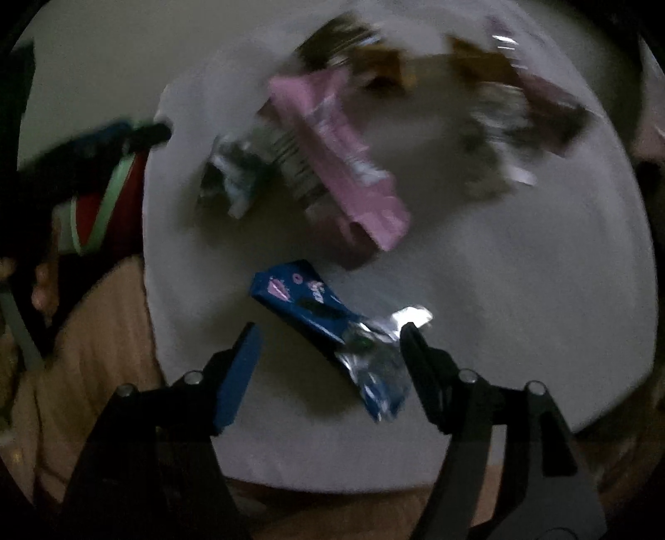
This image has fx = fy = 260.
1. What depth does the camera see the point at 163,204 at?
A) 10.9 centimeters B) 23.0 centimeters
B)
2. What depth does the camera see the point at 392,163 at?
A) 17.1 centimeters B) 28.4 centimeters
A)
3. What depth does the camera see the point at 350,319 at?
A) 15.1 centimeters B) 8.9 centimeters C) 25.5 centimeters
A)
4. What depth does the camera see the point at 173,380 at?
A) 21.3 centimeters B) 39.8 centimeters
A)
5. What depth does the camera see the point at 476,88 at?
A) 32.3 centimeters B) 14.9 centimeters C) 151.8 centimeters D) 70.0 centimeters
B)
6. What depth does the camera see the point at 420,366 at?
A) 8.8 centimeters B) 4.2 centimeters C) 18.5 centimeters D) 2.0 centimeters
A)
